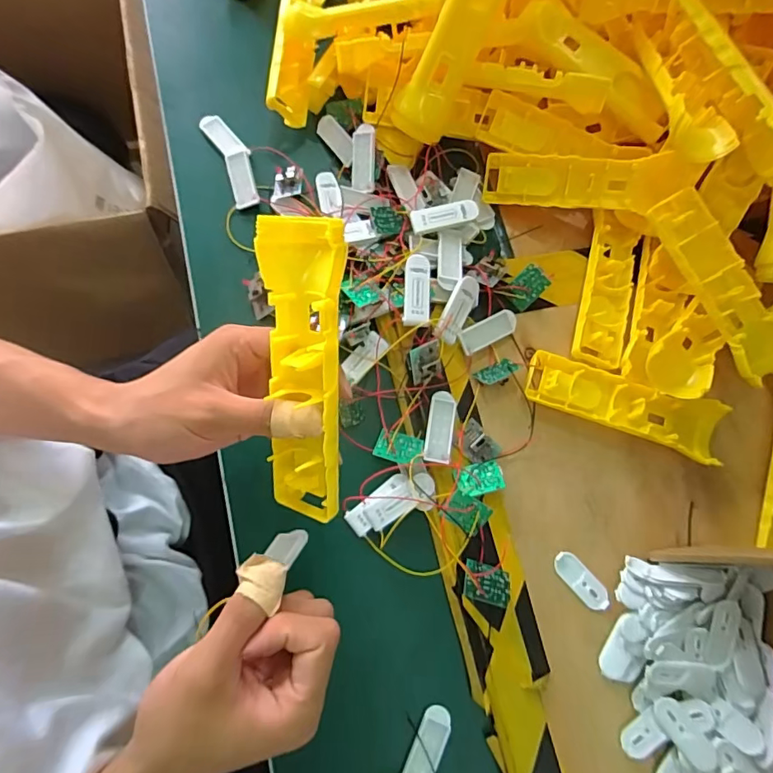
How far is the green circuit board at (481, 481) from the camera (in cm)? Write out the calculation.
Opposite edges: (456, 482), (505, 482)
Real size: about 3.7 cm
Size in the image = 505 - 456 = 49 px
Focal length: about 500 px
Distance = focal length * real size / size in the image = 500 * 3.7 / 49 = 37.8 cm
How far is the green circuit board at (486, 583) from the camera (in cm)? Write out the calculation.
Opposite edges: (466, 559), (505, 608)
Real size: about 4.6 cm
Size in the image = sqrt((505 - 466)^2 + (608 - 559)^2) = 63 px
Distance = focal length * real size / size in the image = 500 * 4.6 / 63 = 36.5 cm
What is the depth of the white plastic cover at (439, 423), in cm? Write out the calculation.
Opposite edges: (445, 391), (435, 463)
Real size: about 5.8 cm
Size in the image = sqrt((445 - 435)^2 + (463 - 391)^2) = 73 px
Distance = focal length * real size / size in the image = 500 * 5.8 / 73 = 39.7 cm
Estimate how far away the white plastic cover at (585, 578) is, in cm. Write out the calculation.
Opposite edges: (556, 554), (606, 609)
Real size: about 5.7 cm
Size in the image = sqrt((606 - 556)^2 + (609 - 554)^2) = 74 px
Distance = focal length * real size / size in the image = 500 * 5.7 / 74 = 38.5 cm
